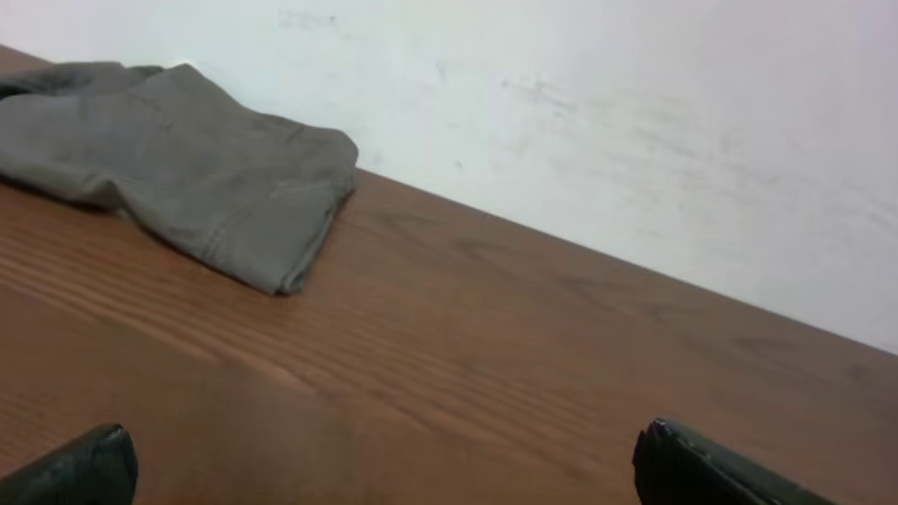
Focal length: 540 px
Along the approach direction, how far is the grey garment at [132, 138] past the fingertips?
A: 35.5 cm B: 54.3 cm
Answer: A
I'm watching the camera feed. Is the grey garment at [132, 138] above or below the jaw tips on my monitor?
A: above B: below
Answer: A
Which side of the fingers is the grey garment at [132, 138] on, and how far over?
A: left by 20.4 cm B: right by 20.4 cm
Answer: A
